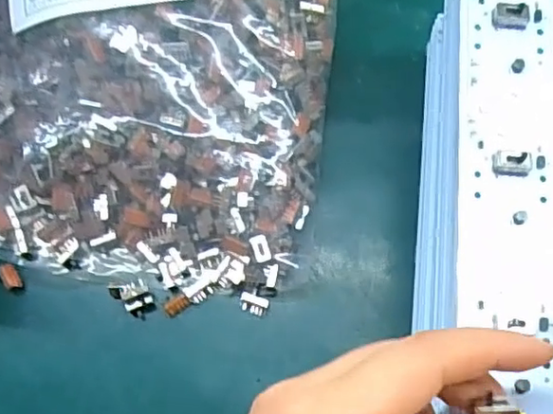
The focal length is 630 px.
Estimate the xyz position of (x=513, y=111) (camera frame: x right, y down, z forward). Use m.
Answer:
(0.089, -0.034, 0.240)

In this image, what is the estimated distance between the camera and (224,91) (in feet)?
0.998

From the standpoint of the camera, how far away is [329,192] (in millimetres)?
323

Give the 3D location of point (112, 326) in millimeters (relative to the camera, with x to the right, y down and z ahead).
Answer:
(-80, 59, 304)

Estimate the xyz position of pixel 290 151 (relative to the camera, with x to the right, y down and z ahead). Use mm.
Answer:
(7, -24, 303)

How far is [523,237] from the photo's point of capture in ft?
0.731

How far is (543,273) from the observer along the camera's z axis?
0.715ft

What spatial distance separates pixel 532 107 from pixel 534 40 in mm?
28

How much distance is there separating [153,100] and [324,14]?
95 mm

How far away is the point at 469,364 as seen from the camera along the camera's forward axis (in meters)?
0.162

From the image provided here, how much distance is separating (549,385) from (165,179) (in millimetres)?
192

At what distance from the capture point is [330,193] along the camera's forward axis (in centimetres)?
32.3

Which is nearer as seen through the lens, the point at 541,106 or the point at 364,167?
the point at 541,106

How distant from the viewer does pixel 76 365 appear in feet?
0.977

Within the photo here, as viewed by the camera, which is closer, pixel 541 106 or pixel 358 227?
pixel 541 106

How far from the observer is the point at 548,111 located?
240mm

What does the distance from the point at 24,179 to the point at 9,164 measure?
11 mm

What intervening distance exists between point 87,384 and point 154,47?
159 millimetres

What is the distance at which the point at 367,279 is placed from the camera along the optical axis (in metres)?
0.308

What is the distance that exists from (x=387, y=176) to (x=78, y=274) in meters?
0.162
